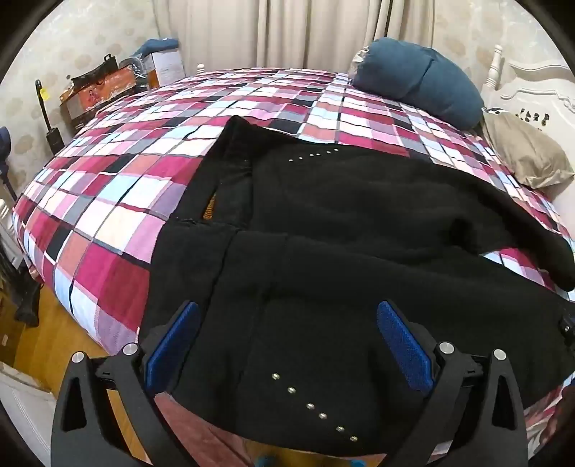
For my depth test, please say which of the surface at <299, 62> and the surface at <345, 230> is the farther object.

The surface at <299, 62>.

Which sits in front relative to the camera, the surface at <256, 284> or the surface at <137, 220>?

The surface at <256, 284>.

Give me the depth of the surface at <298, 423>. Use cm. No need to be exact.

11 centimetres.

Could you check if the surface at <212, 397> is closer to the camera than 30 centimetres? Return a boolean.

True

How long would a straight line from the surface at <299, 62> to the surface at <345, 230> be? Use cm. No need to be exact.

152 centimetres.

How far back from the lens is the surface at <255, 154>? Use cm. No need to be exact.

27 centimetres.

need distance the surface at <212, 397> to the surface at <137, 220>
Use cm. No need to be exact.

21 centimetres.

